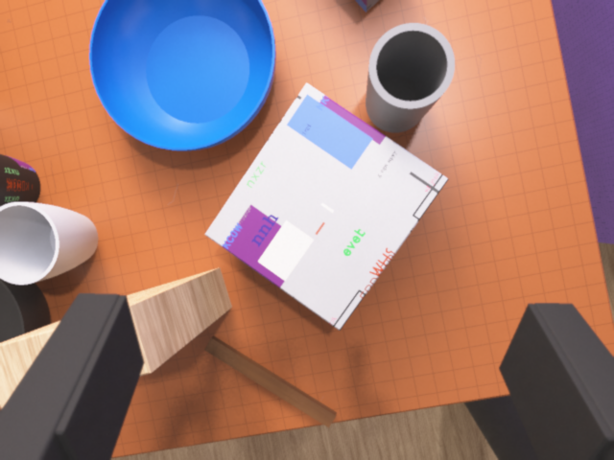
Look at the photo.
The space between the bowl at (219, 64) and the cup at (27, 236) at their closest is 7 cm.
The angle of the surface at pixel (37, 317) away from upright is 13 deg.
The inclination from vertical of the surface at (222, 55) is 90 deg.
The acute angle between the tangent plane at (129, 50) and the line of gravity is 51 deg.
